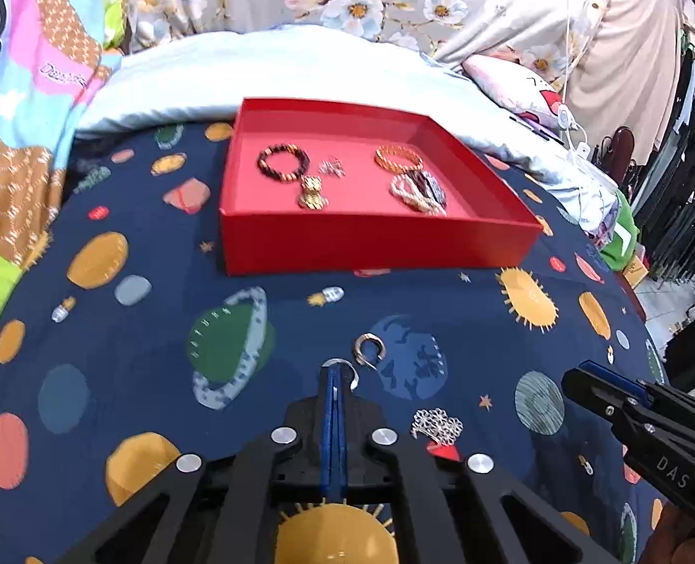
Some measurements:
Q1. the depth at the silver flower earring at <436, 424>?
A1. 149 millimetres

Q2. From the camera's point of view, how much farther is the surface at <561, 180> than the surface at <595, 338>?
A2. 277 millimetres

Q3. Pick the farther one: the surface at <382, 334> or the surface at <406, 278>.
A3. the surface at <406, 278>

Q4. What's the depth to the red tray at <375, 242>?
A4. 188 millimetres

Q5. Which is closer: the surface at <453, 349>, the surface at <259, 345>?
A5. the surface at <259, 345>

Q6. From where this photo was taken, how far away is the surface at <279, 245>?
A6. 173 millimetres

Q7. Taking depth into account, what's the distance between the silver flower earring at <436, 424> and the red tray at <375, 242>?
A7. 113 millimetres

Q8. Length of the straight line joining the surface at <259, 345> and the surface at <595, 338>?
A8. 293 millimetres

